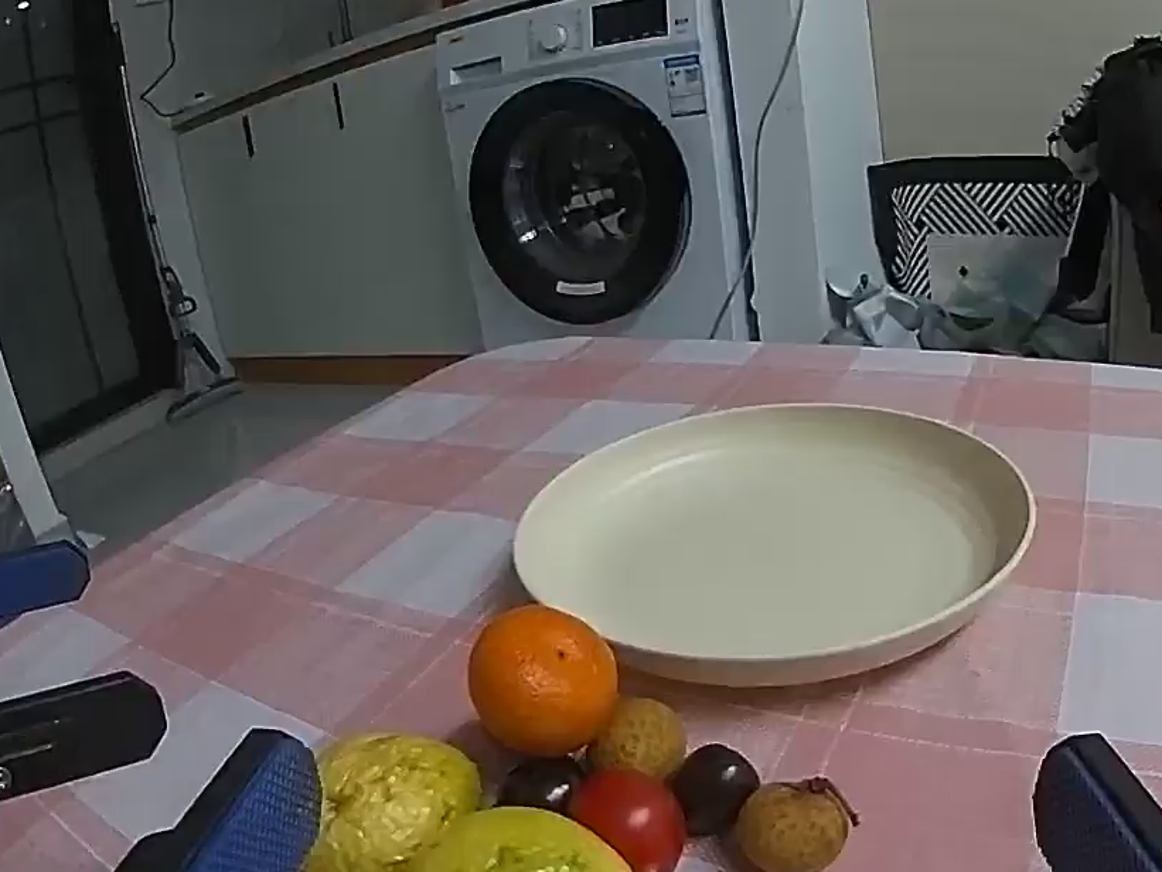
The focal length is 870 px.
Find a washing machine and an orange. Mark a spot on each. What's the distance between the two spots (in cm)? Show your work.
Washing machine: pixel (589, 170), depth ≈ 169.9 cm
Orange: pixel (542, 680), depth ≈ 22.3 cm
Gap in the image plane ≈ 74.7 cm
Depth gap = 169.9 − 22.3 = 147.6 cm
Straight-line distance = √(gap in the image plane² + depth gap²) = √(74.7² + 147.6²) = 165.4 cm
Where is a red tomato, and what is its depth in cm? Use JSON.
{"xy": [631, 824], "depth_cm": 20.2}
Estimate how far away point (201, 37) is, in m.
2.19
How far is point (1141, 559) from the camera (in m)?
0.31
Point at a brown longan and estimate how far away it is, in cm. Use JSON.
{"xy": [790, 831], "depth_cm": 20.0}
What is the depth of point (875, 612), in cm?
30.6
